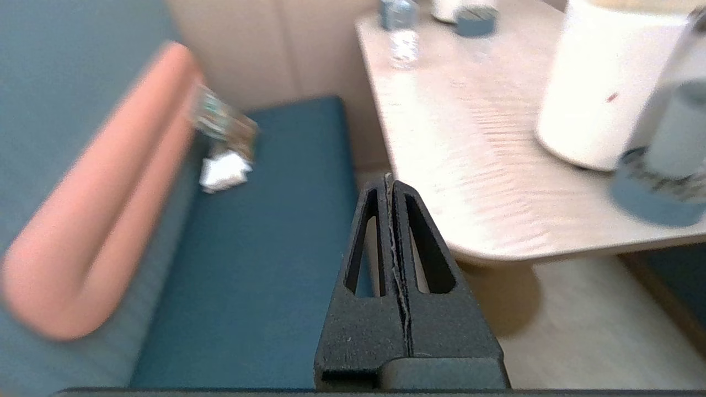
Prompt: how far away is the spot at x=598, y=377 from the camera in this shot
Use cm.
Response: 99.2 centimetres

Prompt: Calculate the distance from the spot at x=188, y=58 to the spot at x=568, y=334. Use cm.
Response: 155.1 centimetres

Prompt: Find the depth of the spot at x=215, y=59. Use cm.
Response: 149.6 centimetres

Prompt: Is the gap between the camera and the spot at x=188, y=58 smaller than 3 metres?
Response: Yes

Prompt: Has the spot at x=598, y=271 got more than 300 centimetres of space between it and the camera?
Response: No

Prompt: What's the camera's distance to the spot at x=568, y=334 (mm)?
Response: 1088 millimetres

